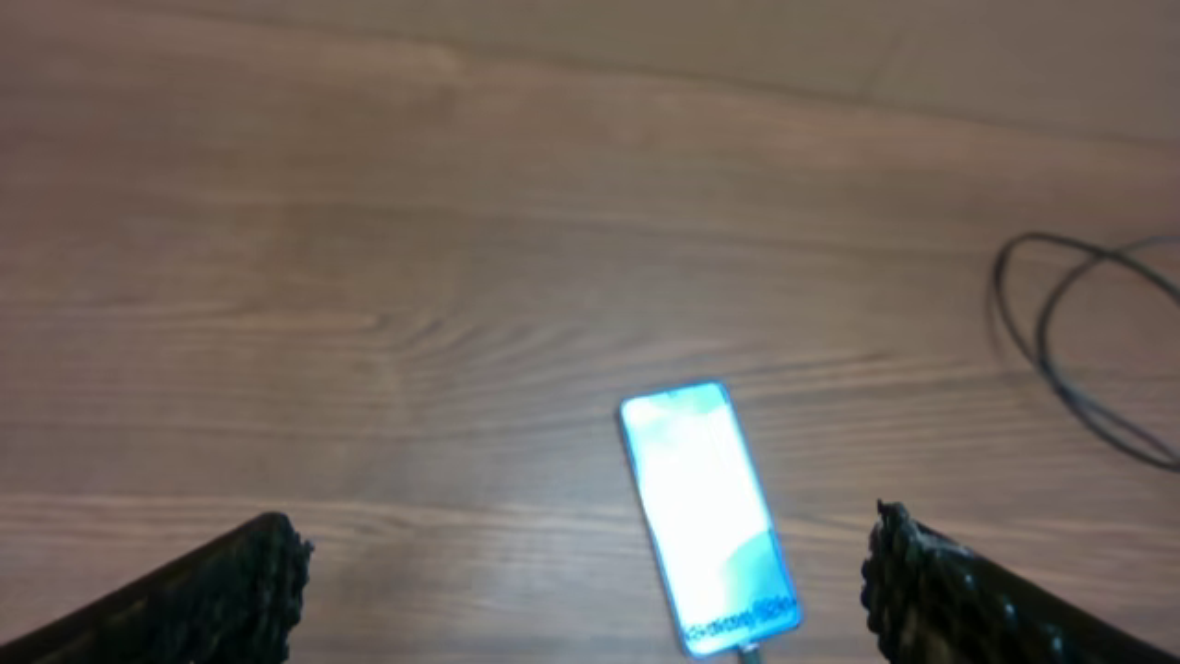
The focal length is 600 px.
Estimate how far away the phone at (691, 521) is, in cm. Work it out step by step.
Real size ≈ 7.6 cm
Edges: (652, 534), (764, 499)
Size in pixels = sqrt((764 - 652)^2 + (534 - 499)^2) = 117 px
Depth = focal length * real size / size in pixels = 600 * 7.6 / 117 = 39.0 cm
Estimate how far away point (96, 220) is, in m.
0.399
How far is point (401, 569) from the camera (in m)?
0.342
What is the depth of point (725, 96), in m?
0.535
